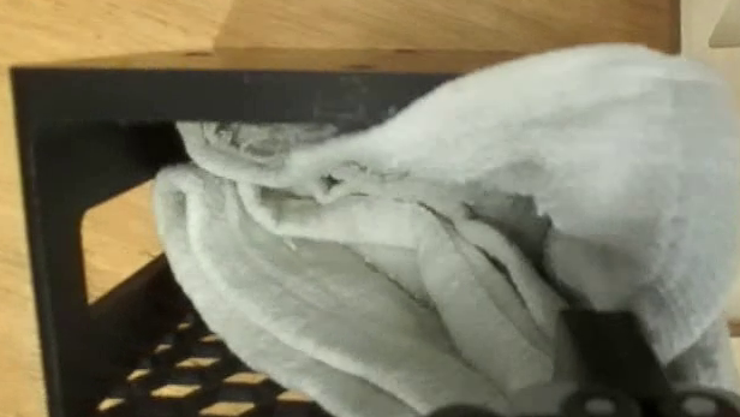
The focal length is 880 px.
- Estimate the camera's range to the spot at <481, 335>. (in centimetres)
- Approximately 17.5 centimetres.
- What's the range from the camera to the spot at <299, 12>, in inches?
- Looks like 11.8 inches.
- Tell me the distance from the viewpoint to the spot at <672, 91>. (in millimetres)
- 155 millimetres, roughly.
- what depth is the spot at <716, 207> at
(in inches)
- Depth: 6.2 inches.
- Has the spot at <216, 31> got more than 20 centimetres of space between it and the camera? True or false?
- true
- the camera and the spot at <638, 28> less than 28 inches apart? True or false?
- true
